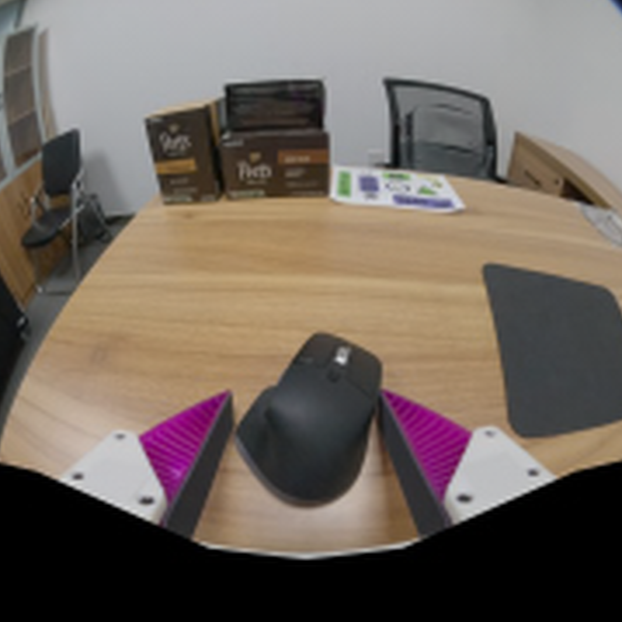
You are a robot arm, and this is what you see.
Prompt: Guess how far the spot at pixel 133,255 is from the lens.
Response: 32.6 centimetres

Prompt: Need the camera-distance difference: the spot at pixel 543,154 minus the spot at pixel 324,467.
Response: 65.9 centimetres

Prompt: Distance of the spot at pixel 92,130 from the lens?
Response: 129.5 centimetres

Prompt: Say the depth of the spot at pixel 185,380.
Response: 21.6 centimetres

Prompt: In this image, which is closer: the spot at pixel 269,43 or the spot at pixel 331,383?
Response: the spot at pixel 331,383

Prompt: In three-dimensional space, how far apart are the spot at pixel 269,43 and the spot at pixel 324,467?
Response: 164.6 centimetres

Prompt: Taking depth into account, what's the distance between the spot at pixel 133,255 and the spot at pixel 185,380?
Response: 20.4 centimetres

